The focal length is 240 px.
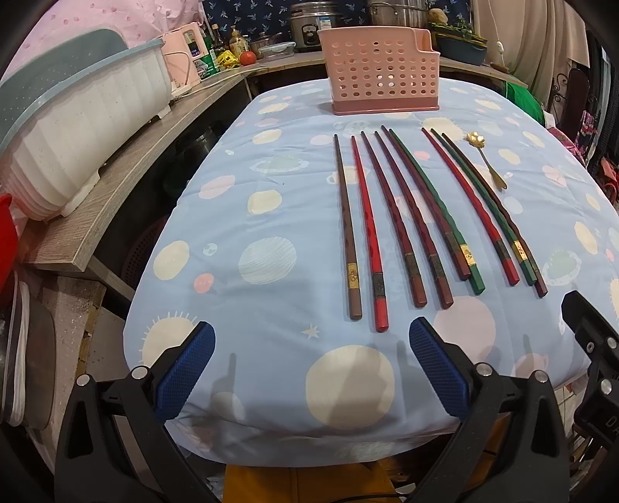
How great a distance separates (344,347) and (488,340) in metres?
0.096

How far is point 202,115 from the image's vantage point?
1.851 ft

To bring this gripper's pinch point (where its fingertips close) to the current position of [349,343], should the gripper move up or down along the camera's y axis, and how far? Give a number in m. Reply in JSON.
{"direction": "down", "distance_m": 0.021}

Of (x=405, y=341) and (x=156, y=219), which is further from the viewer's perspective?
(x=156, y=219)

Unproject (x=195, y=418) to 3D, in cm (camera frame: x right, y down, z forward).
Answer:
(-7.8, 11.3, 11.7)

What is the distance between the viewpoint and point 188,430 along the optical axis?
112 mm

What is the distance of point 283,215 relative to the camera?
0.692 feet

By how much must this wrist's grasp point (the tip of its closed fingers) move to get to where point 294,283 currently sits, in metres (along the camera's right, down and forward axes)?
(-0.011, -0.012, 0.037)

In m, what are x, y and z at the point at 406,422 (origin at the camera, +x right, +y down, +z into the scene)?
(0.054, 0.096, 0.100)

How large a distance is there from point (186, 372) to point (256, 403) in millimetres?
62

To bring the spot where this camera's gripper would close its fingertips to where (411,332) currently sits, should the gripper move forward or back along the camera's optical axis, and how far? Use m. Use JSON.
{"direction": "back", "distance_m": 0.020}

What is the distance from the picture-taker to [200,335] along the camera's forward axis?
9.8cm

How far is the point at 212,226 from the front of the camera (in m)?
0.221

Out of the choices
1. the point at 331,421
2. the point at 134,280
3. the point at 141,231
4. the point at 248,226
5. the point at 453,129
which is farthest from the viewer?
the point at 141,231

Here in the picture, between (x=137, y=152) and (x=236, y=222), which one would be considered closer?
(x=236, y=222)

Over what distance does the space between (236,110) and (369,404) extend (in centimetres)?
83.9

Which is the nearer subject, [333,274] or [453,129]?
[333,274]

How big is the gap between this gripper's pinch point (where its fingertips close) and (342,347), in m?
0.031

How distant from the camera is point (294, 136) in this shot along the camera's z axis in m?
0.303

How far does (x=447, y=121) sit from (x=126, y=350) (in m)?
0.487

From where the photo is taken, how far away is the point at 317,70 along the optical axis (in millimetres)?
650

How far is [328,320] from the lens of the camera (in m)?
0.147

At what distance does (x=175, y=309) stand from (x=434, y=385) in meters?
0.189

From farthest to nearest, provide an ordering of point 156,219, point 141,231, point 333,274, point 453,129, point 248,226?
point 156,219 → point 141,231 → point 453,129 → point 248,226 → point 333,274

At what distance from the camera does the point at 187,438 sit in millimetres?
109

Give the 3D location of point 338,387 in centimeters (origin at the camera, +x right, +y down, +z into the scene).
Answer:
(1.7, 7.9, 12.1)

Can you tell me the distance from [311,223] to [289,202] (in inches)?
1.43
